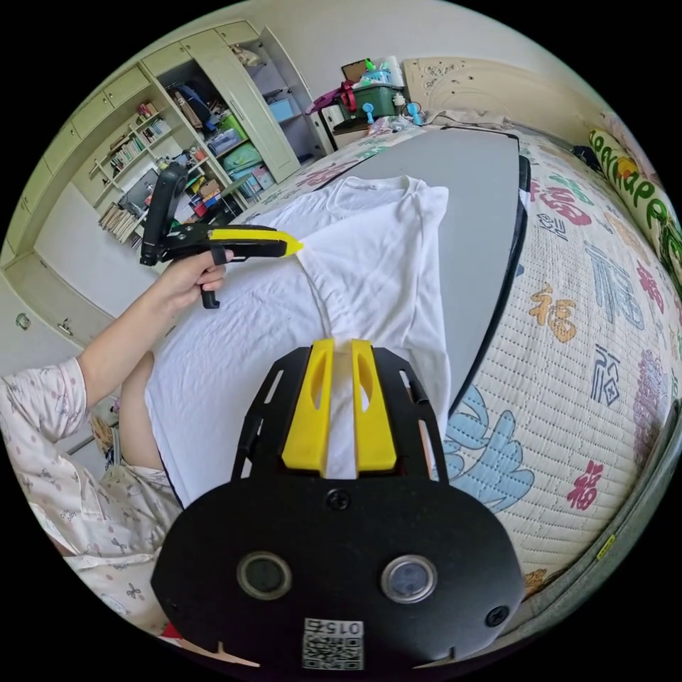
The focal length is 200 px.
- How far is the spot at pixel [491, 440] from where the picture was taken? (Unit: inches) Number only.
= 7.3
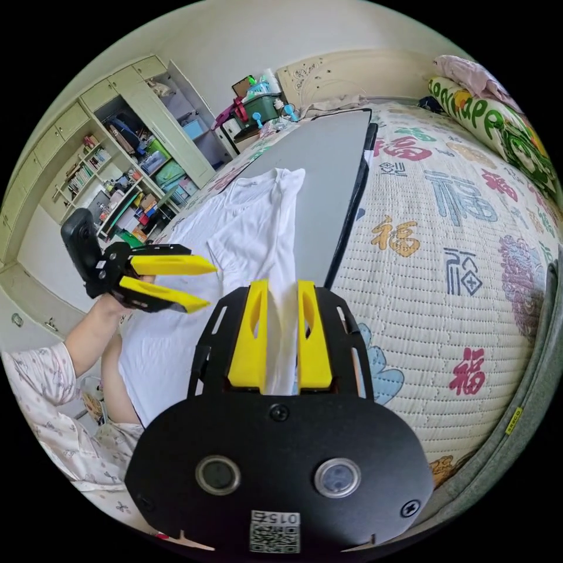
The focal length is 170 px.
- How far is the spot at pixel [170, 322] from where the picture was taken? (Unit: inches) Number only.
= 15.6
